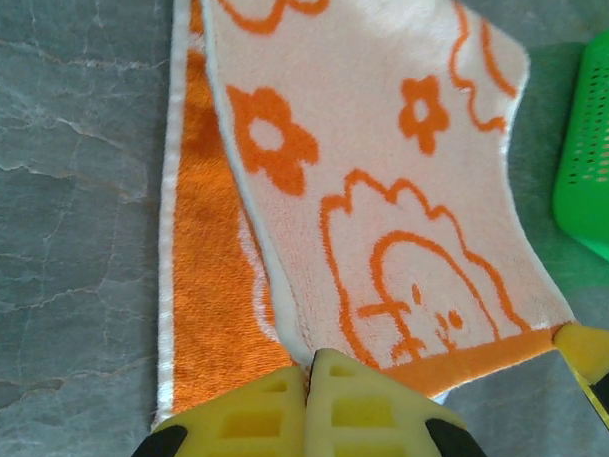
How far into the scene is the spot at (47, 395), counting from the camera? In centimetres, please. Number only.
14.9
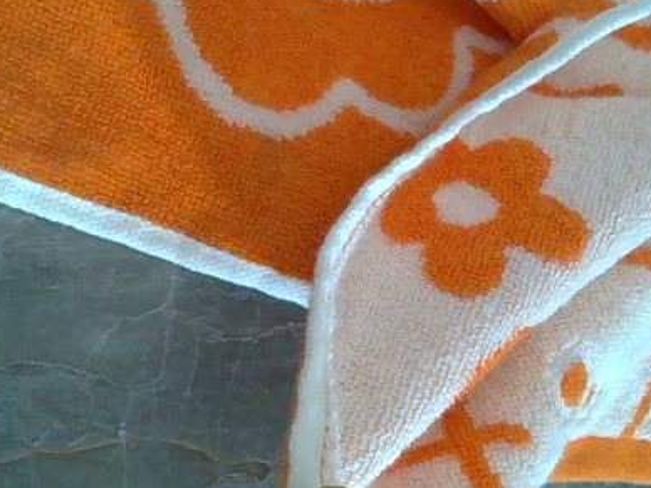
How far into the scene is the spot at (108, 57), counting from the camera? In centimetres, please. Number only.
14.5
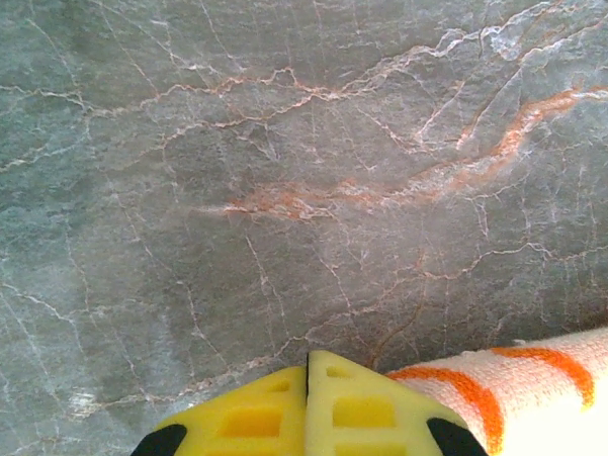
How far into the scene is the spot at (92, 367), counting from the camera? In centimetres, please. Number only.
11.3
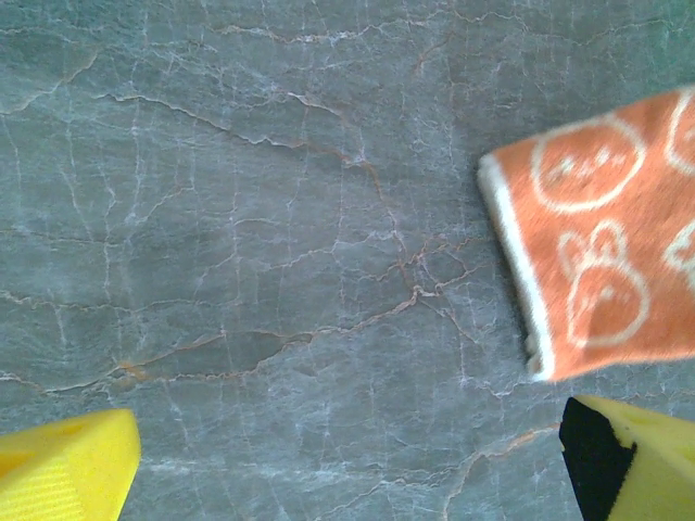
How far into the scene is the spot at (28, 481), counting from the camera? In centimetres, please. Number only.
6.5
